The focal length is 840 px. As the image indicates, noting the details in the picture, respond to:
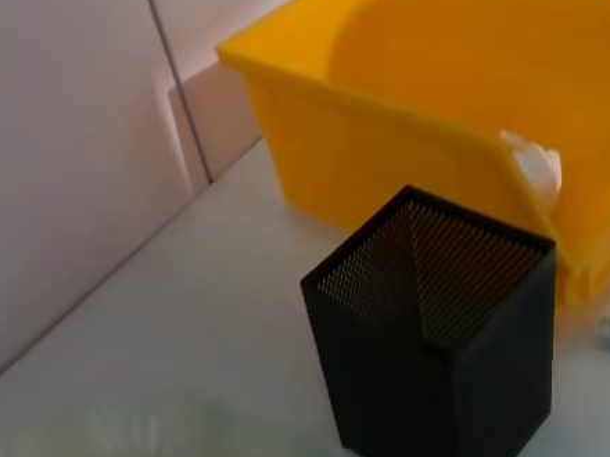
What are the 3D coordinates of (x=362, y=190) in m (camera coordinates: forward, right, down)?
(0.462, 0.032, -0.021)

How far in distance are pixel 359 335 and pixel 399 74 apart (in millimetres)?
282

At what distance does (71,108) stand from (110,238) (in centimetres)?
8.7

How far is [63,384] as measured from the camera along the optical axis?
0.459m

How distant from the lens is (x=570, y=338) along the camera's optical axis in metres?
0.419

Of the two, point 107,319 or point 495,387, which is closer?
point 495,387

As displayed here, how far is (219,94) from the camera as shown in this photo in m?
0.560

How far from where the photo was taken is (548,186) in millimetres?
454

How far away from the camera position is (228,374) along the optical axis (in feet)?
1.454

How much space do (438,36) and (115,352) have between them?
270 mm

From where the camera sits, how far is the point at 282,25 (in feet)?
1.584

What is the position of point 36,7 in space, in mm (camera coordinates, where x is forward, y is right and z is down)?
(430, -134, -110)

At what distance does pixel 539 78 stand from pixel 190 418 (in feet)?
0.913

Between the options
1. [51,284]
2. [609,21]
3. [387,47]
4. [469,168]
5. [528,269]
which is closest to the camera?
[528,269]

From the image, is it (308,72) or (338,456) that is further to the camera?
(308,72)

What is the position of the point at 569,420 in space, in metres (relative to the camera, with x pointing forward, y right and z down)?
(0.384, 0.121, 0.088)

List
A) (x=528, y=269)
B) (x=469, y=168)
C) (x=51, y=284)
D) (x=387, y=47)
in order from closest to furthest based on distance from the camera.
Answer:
(x=528, y=269), (x=469, y=168), (x=51, y=284), (x=387, y=47)

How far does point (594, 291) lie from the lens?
39.4 centimetres

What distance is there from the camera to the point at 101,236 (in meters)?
0.508

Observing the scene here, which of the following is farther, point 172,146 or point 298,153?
point 172,146

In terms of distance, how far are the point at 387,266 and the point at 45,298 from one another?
21.9 cm

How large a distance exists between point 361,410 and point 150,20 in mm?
267

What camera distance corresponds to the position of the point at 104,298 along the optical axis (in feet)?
1.664
